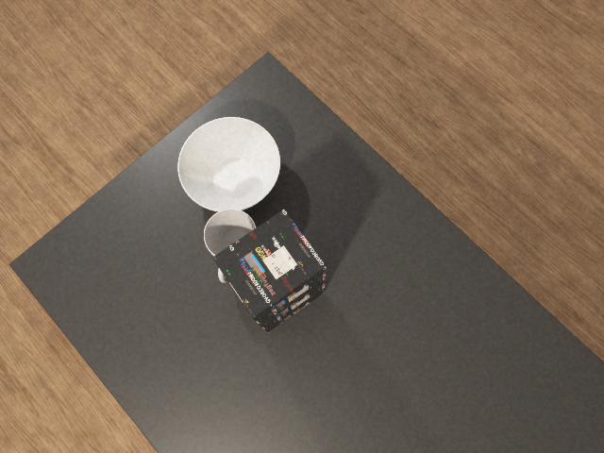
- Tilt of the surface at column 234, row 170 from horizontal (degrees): 0
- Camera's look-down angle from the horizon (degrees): 74
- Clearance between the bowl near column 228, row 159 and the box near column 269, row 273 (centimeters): 9.0
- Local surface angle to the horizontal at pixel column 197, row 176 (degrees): 52
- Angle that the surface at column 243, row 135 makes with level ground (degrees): 55
